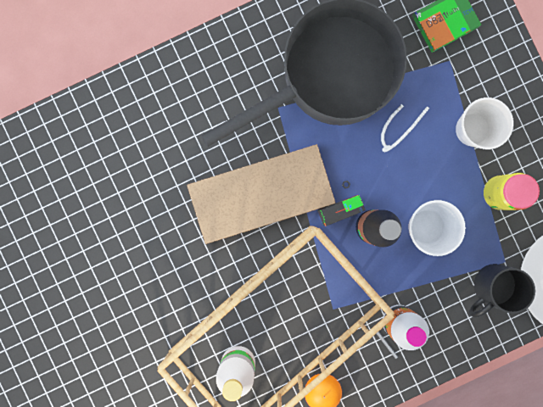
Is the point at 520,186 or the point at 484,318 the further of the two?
the point at 484,318

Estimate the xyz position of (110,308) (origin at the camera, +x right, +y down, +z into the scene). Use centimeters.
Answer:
(-28.2, 18.4, 150.9)

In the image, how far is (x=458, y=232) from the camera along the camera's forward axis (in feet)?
4.692

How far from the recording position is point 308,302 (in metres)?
1.509

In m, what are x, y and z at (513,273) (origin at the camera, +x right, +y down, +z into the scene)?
(0.419, 0.121, 1.484)

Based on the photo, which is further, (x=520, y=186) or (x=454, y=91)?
(x=454, y=91)

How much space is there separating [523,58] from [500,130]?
15.5 cm

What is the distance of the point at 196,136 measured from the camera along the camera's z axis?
151.1 cm

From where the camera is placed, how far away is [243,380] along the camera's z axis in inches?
52.44

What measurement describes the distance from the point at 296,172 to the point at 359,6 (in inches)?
11.70

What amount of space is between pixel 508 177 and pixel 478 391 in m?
0.865

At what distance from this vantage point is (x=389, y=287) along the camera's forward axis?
4.949ft

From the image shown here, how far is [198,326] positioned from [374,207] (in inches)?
14.61

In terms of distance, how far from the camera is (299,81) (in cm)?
150.7

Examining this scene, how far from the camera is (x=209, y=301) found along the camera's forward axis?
4.950 feet

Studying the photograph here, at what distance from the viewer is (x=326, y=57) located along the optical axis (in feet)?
4.946

